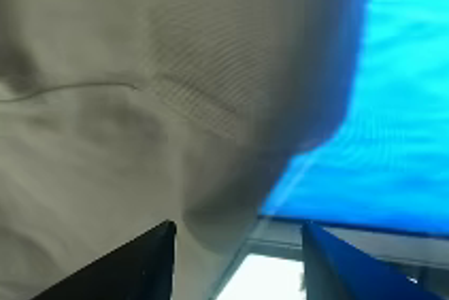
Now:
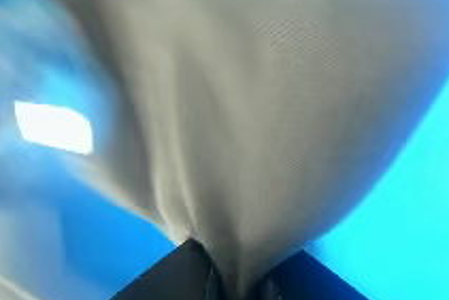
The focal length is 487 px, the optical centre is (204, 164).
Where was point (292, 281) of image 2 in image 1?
on the gripper
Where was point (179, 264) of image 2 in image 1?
on the gripper
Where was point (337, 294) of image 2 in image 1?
on the gripper
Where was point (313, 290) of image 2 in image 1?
on the gripper
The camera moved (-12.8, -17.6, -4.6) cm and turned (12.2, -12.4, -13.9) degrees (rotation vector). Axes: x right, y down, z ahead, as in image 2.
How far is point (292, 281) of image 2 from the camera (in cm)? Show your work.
In image 1: it moves with the camera, so can't triangulate
Depth ≈ 11.7 cm
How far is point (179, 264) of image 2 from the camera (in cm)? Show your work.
In image 1: it moves with the camera, so can't triangulate
Depth ≈ 12.4 cm
